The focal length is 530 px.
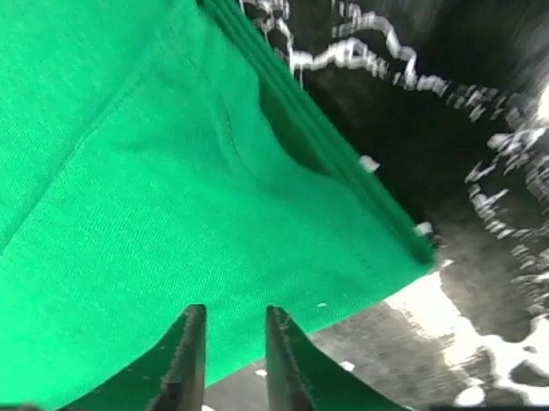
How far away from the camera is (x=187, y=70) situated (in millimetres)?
170

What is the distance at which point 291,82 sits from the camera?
160mm

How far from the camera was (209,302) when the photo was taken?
0.201 m

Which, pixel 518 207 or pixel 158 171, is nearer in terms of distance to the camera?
pixel 518 207

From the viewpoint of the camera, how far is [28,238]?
0.738 feet

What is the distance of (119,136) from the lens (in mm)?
189

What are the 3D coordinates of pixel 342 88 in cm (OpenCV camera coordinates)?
(1.9, -3.3, 15.6)

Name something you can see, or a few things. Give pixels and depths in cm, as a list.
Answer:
- green shirt [10, 126]: 20.6 cm

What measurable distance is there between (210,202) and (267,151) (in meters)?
0.030

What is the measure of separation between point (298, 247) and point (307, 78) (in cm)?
5.6

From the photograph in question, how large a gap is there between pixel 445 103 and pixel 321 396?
96 millimetres

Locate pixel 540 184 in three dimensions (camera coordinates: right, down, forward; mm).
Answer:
(72, -5, 147)

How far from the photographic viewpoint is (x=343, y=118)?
0.159m

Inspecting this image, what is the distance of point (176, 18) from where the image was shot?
0.165m

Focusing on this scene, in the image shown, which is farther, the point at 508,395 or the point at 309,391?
the point at 508,395

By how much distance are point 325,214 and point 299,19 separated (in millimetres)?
59

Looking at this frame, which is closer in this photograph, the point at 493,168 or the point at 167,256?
the point at 493,168

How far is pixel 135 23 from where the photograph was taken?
0.561 feet
